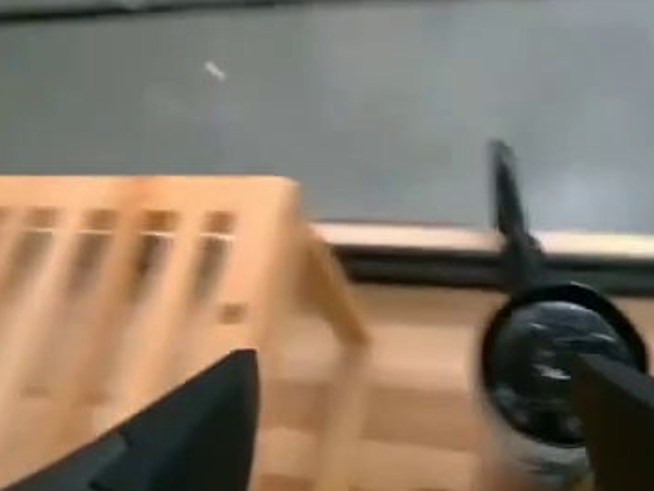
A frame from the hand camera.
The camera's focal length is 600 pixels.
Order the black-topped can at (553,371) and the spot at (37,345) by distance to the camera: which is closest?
The black-topped can at (553,371).
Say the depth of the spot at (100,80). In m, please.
1.884 meters.
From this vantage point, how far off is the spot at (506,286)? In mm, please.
346 millimeters.
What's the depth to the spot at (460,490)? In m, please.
0.310 meters.
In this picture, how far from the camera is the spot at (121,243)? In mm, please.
237 millimeters.
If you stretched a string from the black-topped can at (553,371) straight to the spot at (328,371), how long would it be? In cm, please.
19.5 centimeters.
